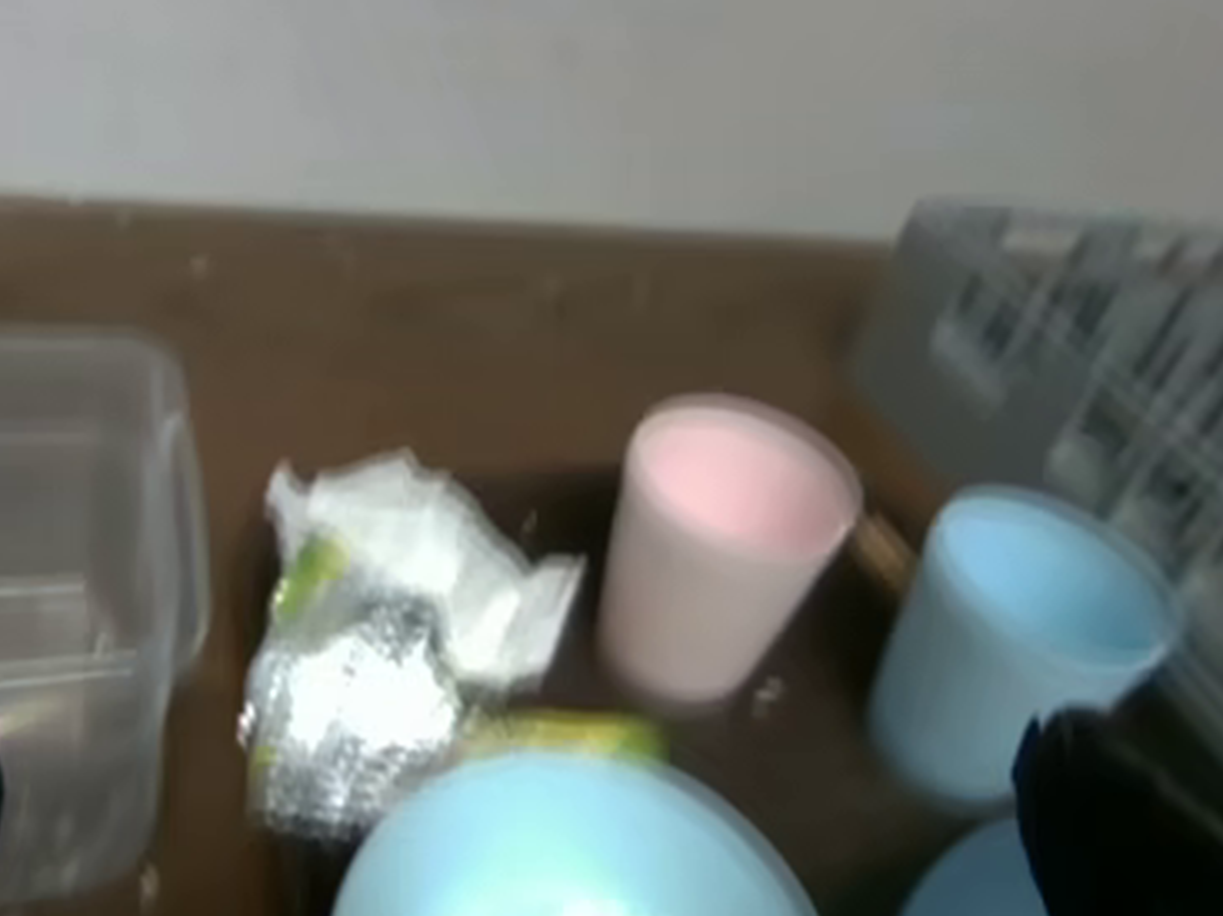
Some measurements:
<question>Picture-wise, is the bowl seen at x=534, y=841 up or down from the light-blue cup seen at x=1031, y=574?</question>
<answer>Down</answer>
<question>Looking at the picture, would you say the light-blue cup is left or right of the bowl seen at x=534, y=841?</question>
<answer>Right</answer>
